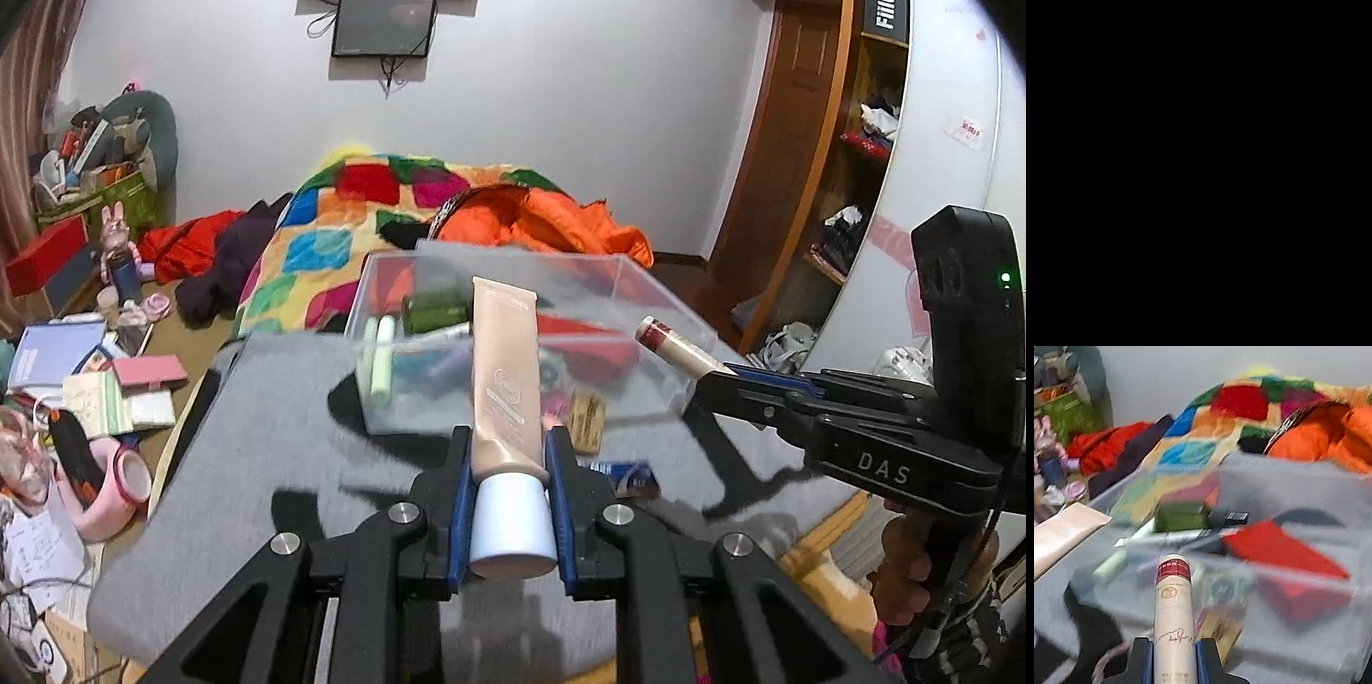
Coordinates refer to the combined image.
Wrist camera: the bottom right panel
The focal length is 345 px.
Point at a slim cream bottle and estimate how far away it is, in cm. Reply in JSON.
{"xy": [1174, 641], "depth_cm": 11.5}
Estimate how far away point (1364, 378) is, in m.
1.30
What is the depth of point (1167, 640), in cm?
11.6
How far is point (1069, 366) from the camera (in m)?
1.64
